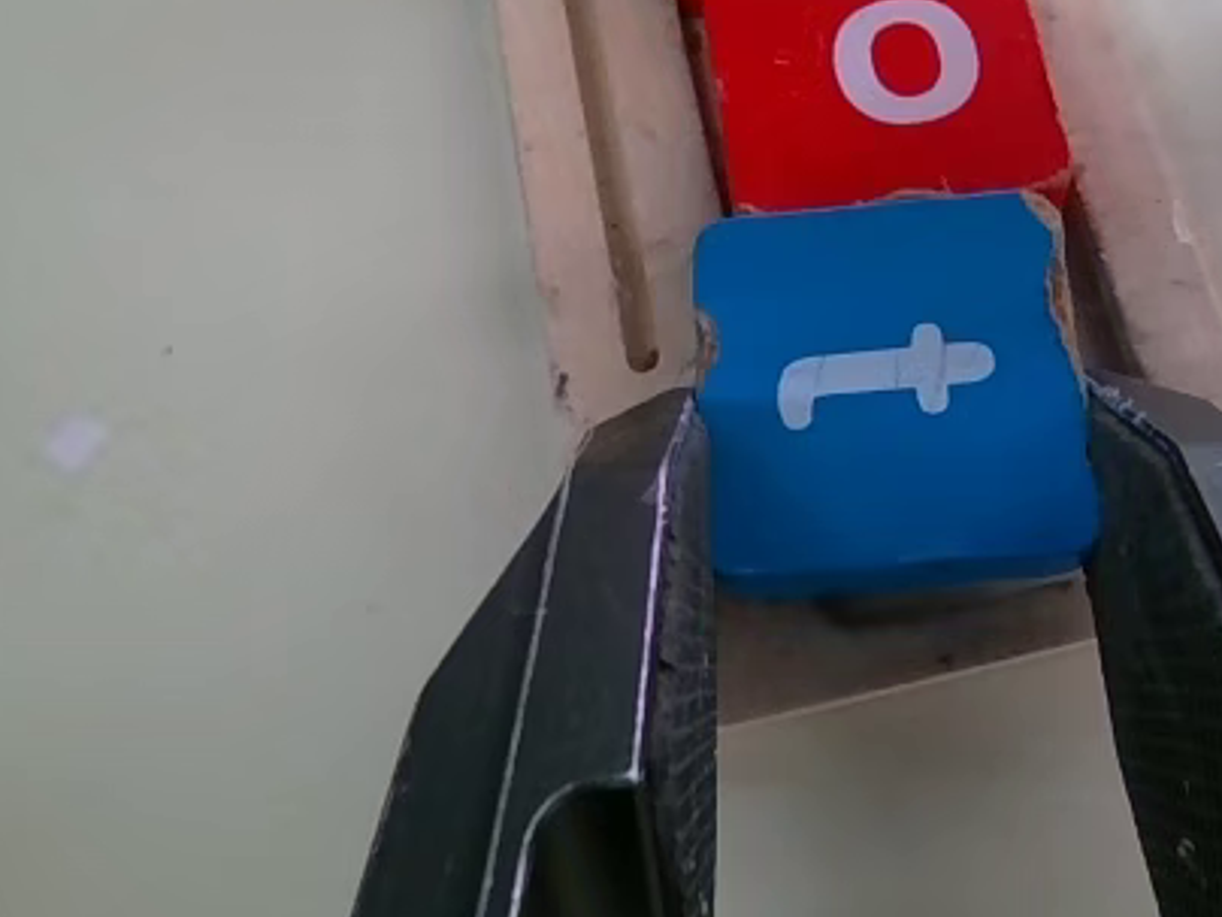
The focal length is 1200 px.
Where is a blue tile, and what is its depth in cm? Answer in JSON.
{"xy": [893, 391], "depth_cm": 9.3}
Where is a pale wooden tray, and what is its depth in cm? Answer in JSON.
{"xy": [615, 170], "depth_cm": 11.7}
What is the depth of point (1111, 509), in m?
0.09
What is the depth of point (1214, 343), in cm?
10.9
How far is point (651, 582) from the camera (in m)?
0.07
